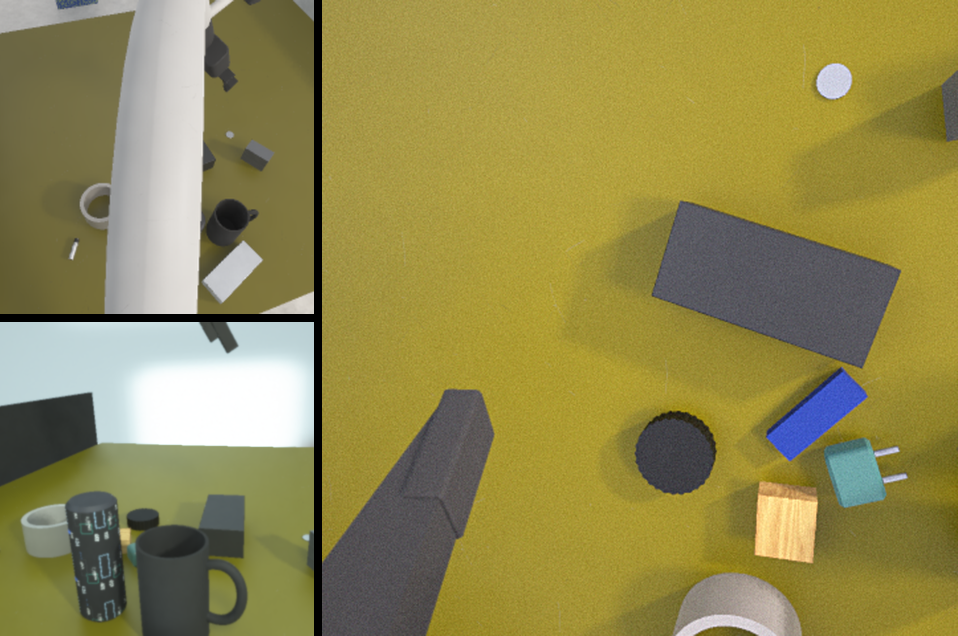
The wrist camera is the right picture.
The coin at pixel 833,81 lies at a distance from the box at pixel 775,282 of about 0.133m.
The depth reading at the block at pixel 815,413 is 0.388m.
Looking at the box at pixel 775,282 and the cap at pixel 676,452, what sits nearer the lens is the box.
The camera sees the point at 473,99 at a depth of 0.427m.
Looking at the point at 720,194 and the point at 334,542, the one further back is the point at 334,542.
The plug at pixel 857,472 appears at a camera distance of 0.376m.
